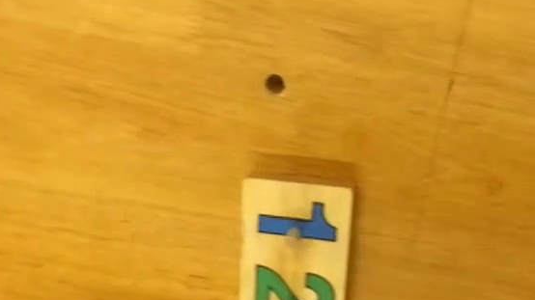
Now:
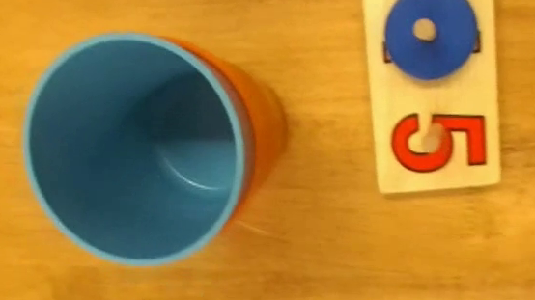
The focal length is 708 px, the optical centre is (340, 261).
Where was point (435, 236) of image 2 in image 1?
out of view
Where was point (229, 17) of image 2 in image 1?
out of view
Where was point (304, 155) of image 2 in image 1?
out of view
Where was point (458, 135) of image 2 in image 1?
out of view
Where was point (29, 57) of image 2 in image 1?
out of view
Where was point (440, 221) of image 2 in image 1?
out of view
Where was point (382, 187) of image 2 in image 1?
out of view
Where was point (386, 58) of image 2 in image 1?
out of view
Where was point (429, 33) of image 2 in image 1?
out of view
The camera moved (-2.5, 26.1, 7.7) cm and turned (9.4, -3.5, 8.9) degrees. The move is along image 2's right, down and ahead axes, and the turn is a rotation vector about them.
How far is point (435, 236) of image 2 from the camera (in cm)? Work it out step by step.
Same point in image 1: out of view, so can't triangulate
Depth by eye ≈ 33.5 cm
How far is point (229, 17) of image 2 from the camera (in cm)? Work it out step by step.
Same point in image 1: out of view, so can't triangulate
Depth by eye ≈ 32.3 cm
